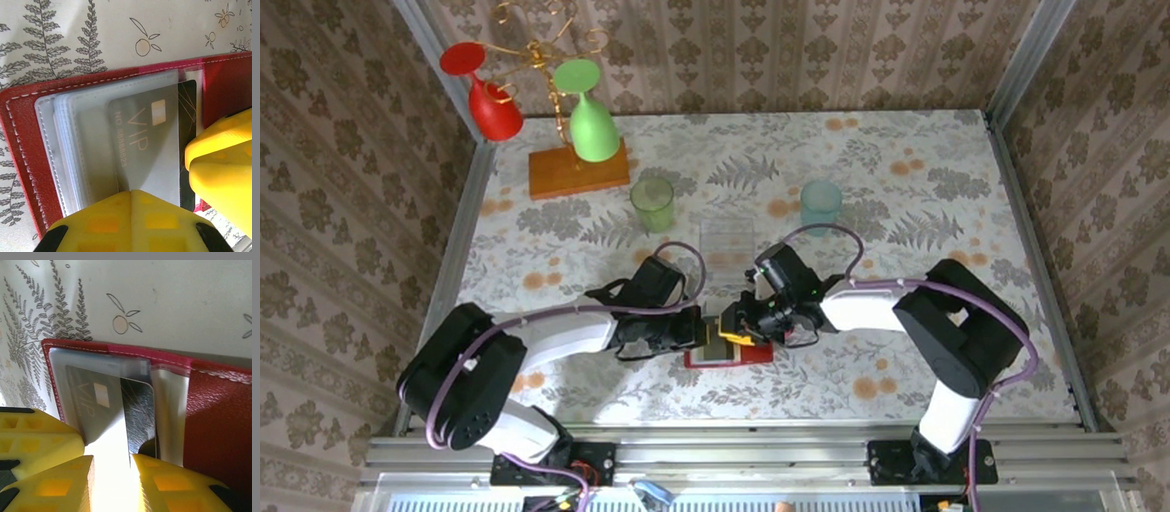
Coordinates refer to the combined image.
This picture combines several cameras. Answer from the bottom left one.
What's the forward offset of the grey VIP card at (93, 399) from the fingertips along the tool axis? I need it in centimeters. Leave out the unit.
2.0

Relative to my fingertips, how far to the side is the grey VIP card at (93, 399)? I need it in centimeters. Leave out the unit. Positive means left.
1.0

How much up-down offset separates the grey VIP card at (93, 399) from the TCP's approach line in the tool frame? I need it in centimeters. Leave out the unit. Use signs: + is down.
-2.3

